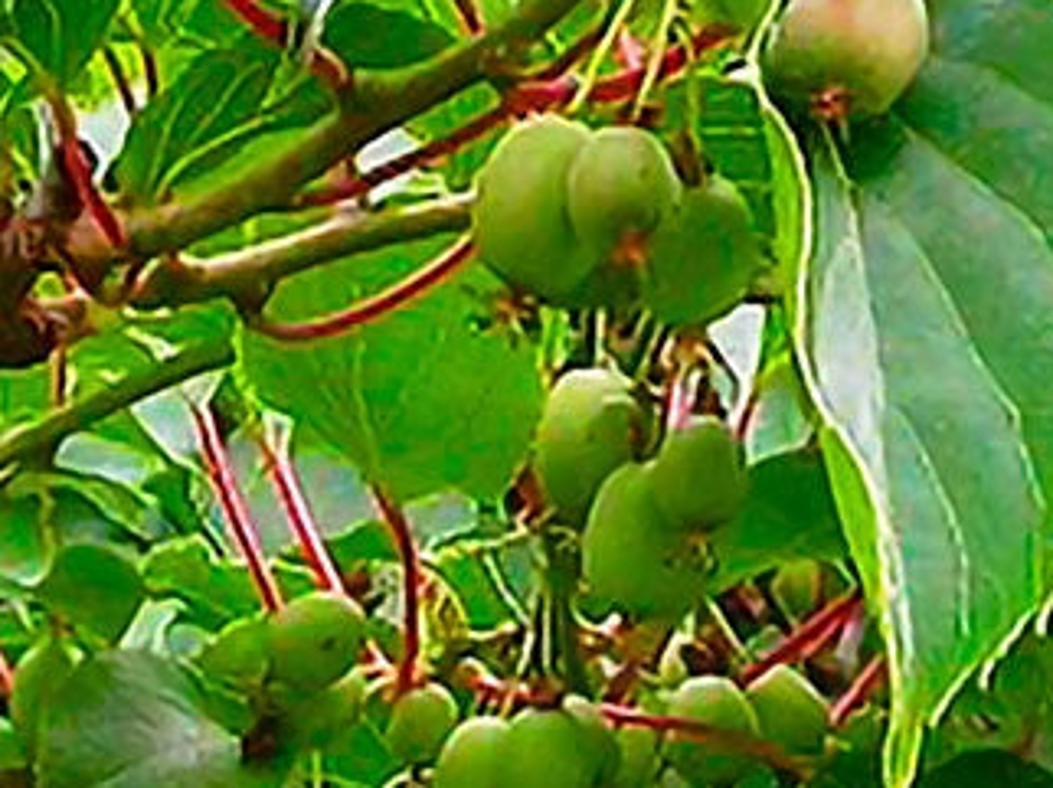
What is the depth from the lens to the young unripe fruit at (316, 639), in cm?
95.5
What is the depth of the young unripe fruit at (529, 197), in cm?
72.5
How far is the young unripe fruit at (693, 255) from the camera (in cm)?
73.4
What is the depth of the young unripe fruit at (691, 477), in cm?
80.3
